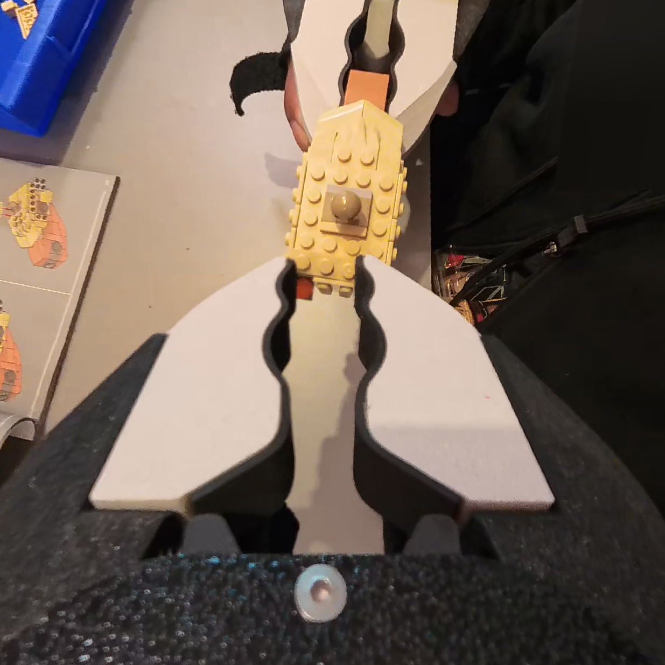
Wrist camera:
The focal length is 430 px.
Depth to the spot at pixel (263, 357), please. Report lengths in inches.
3.5 in
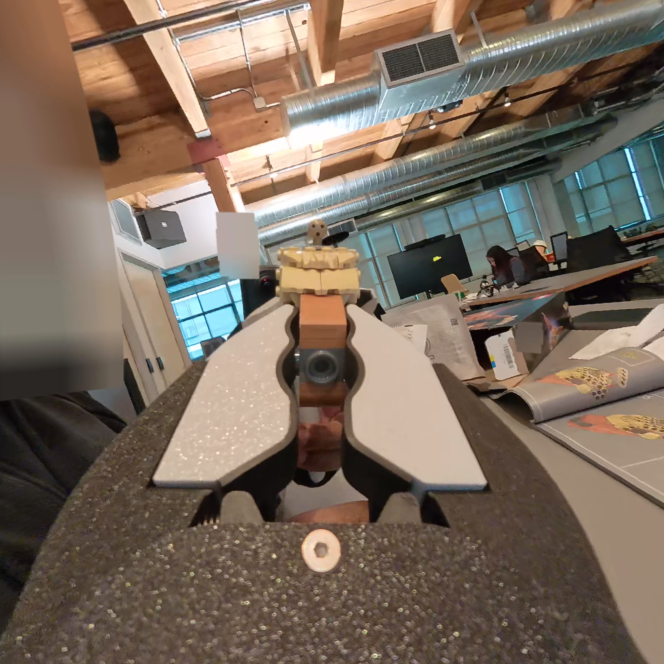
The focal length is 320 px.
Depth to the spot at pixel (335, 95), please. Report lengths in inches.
102.8 in
